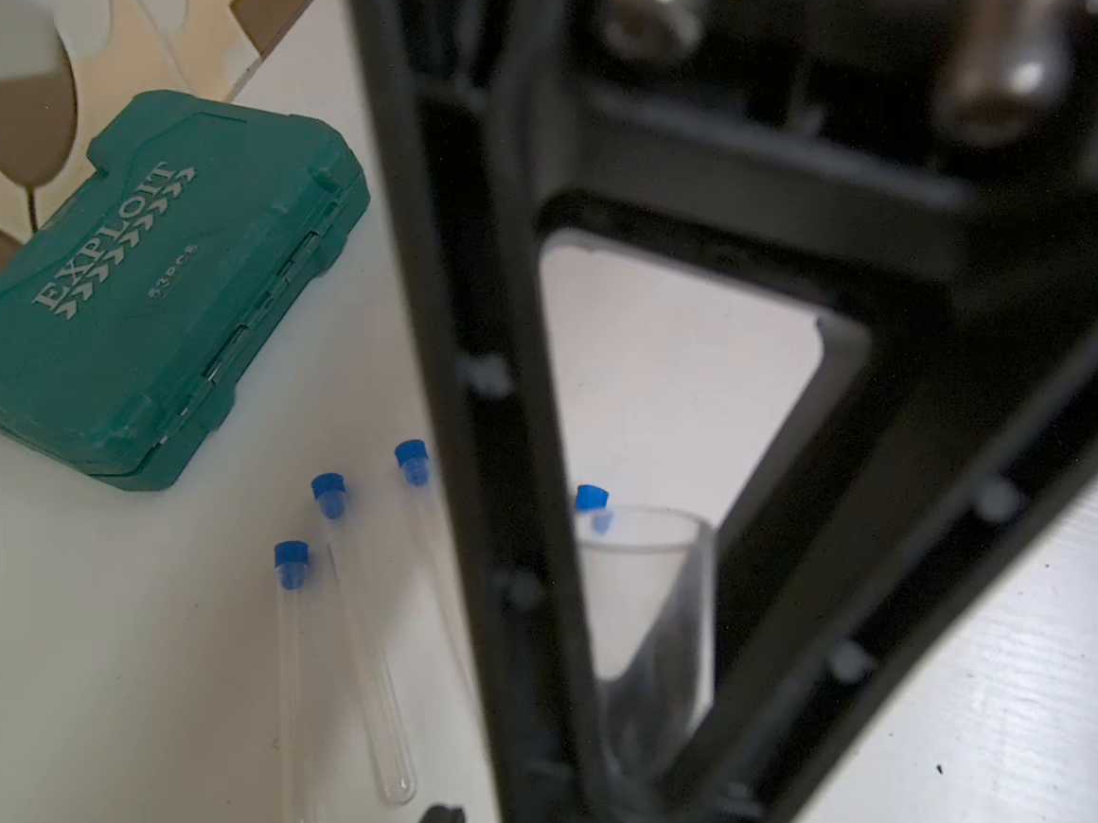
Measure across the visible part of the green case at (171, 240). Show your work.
Actual size ≈ 23.6 cm
Opposite edges: (14, 437), (273, 114)
Apparent size = √((273 - 14)² + (437 - 114)²) = 414 px
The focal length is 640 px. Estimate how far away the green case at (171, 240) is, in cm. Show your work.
Depth = focal length × actual size / apparent size = 640 × 23.6 / 414 = 36.5 cm
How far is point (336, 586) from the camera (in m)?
0.322
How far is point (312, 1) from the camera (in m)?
0.580
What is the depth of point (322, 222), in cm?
39.7
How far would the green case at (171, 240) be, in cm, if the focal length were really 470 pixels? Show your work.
Depth = focal length × actual size / apparent size = 470 × 23.6 / 414 = 26.8 cm
